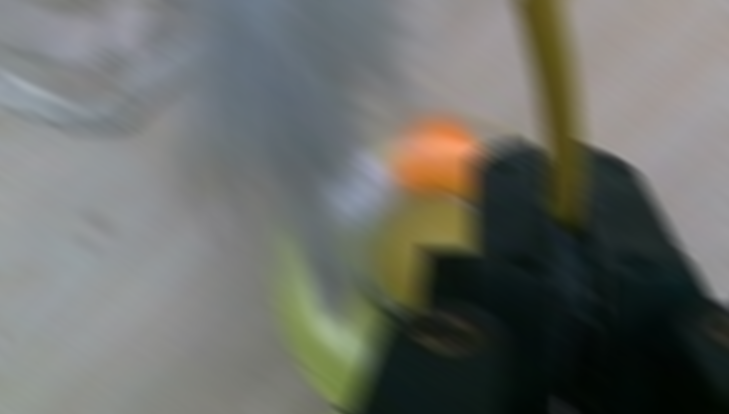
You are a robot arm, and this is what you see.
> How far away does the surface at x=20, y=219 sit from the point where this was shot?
Its depth is about 303 mm.
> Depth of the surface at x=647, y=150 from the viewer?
The surface at x=647, y=150 sits about 284 mm away.
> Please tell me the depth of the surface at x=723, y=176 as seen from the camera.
The surface at x=723, y=176 sits about 279 mm away.
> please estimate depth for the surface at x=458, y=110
It's roughly 294 mm from the lens.
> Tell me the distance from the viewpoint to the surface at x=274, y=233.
294 mm.
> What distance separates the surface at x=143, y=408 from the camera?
Roughly 287 mm from the viewpoint.
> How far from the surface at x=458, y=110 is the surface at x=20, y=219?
Roughly 163 mm in a straight line.
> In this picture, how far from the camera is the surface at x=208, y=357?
Somewhere near 288 mm.
